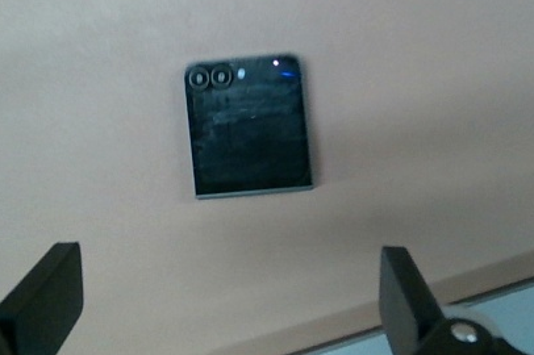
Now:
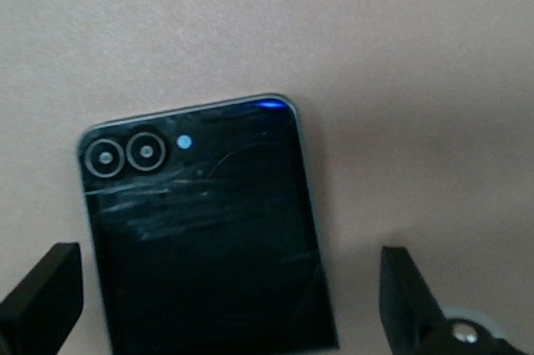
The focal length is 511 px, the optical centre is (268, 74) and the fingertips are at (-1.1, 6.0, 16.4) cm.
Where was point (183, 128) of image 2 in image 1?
[240, 66]
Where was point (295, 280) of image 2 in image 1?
[293, 150]
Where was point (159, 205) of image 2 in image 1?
[225, 105]
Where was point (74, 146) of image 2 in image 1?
[181, 70]
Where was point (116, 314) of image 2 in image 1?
[199, 161]
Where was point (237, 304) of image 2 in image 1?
[263, 159]
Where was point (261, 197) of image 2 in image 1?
[279, 105]
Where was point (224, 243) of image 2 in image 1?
[258, 127]
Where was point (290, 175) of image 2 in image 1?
[295, 95]
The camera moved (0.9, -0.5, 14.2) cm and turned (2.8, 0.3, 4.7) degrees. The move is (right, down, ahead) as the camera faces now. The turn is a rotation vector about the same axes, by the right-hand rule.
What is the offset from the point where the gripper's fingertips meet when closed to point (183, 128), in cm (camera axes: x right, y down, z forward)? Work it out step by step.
Same point in image 1: (240, 66)
Lens distortion: small
With the camera's turn undone = (240, 66) rotated by (-2.8, -0.3, -4.7) degrees = (238, 93)
Shift in x = 238 - 183 = 55 px
Pixels from centre = 238 - 268 = -30 px
Depth = (focal length × move right - pixels from centre × move ahead) / shift = (511 × 0.9 - (-30) × 14.2) / 55 = (459.9 - (-426)) / 55 = 885.9 / 55 = 16.1 cm
Right of the camera = (x - centre x) × depth / focal length = (183 - 268) × 16.1 / 511 = -2.7 cm
Down from the camera = (y - centre y) × depth / focal length = (128 - 74) × 16.1 / 511 = 1.7 cm
From the fingertips = (right, down, depth) - fingertips = (-2.7, 1.7, 16.1) - (-1.1, 6.0, 16.4) = (-1.6, -4.3, -0.3) cm
Is that point where the fingertips would close? no
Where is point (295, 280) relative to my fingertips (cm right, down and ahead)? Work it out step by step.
Same point in image 1: (293, 150)
Lens distortion: small
With the camera's turn undone = (293, 150) rotated by (-2.8, -0.3, -4.7) degrees = (298, 173)
Shift in y = 173 - 280 = -107 px
Pixels from centre = 173 - 74 = 99 px
Depth = (focal length × move down - pixels from centre × move ahead) / shift = (511 × (-0.5) - 99 × 14.2) / (-107) = (-255.5 - 1405.8) / (-107) = -1661.3 / (-107) = 15.5 cm
Right of the camera = (x - centre x) × depth / focal length = (295 - 268) × 15.5 / 511 = 0.8 cm
Down from the camera = (y - centre y) × depth / focal length = (280 - 74) × 15.5 / 511 = 6.2 cm
From the fingertips = (right, down, depth) - fingertips = (0.8, 6.2, 15.5) - (-1.1, 6.0, 16.4) = (1.9, 0.2, -0.9) cm
Is that point where the fingertips would close? yes
